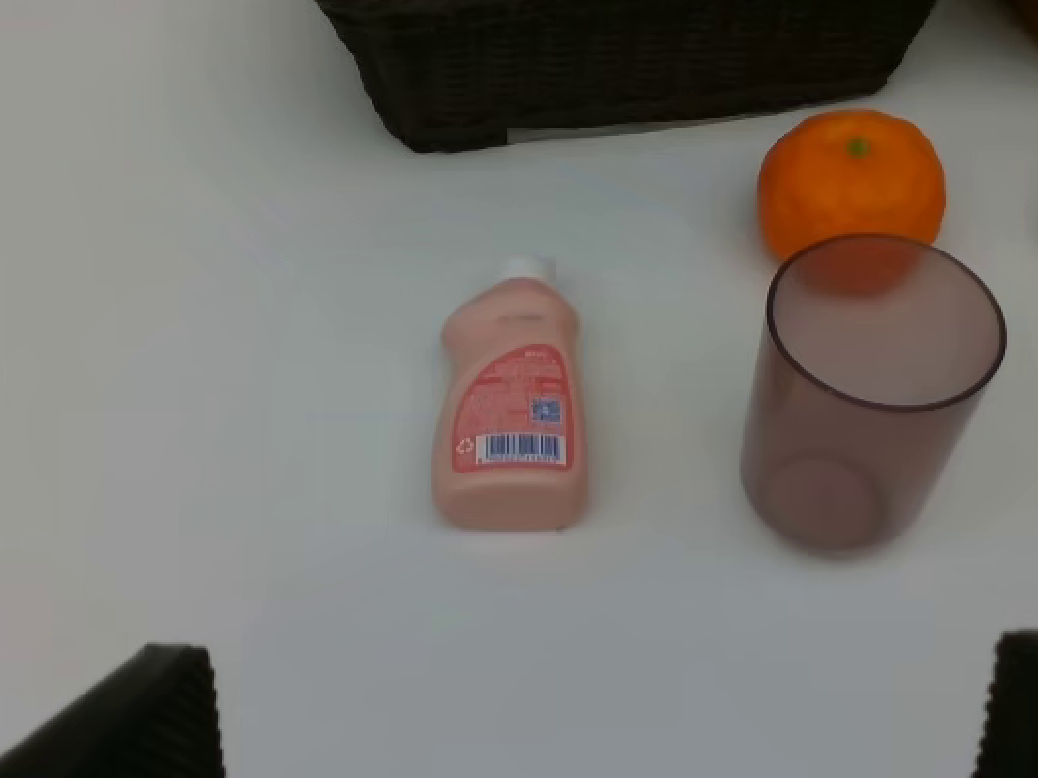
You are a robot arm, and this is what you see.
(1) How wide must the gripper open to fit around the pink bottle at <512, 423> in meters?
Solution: 0.048 meters.
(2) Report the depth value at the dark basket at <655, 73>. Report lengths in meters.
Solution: 0.514 meters.
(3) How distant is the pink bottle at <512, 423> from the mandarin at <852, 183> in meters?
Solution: 0.164 meters.
